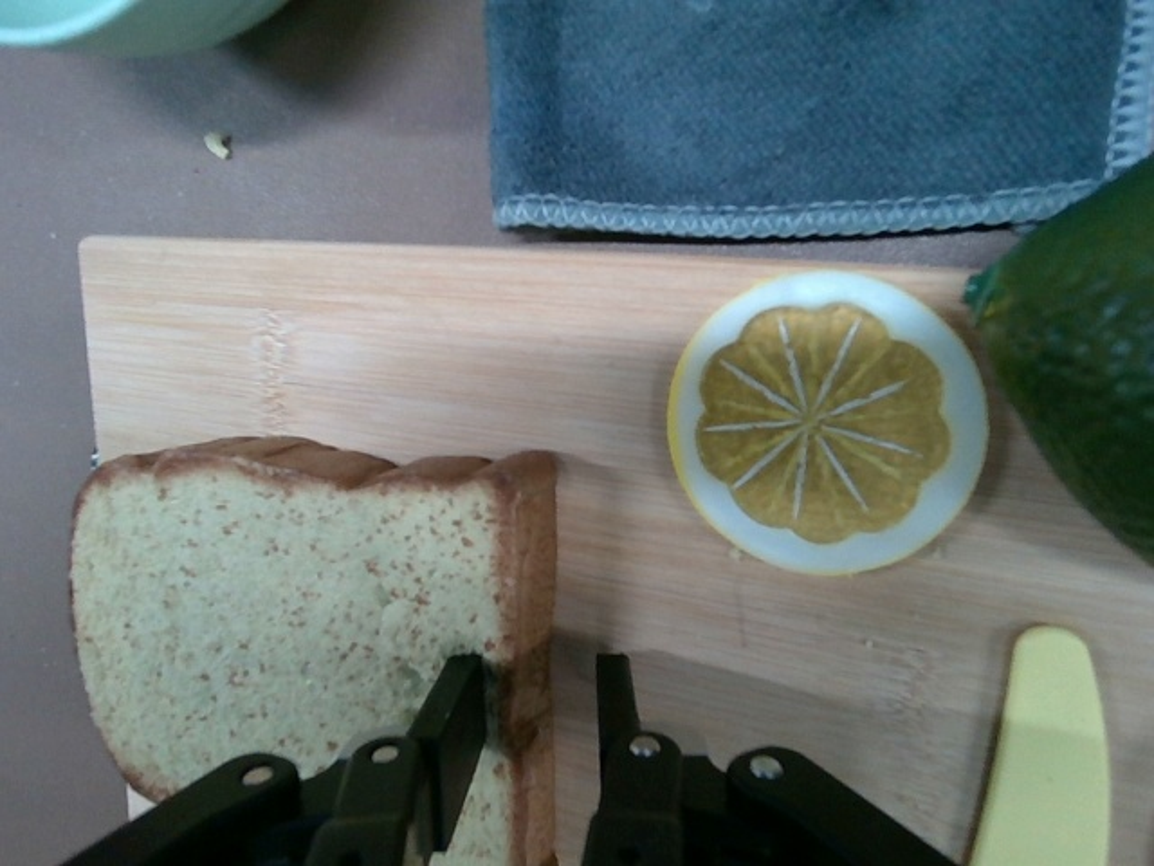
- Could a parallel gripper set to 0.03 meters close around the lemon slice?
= No.
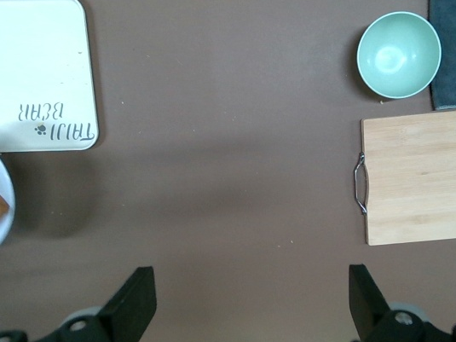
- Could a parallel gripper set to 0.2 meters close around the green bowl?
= Yes.
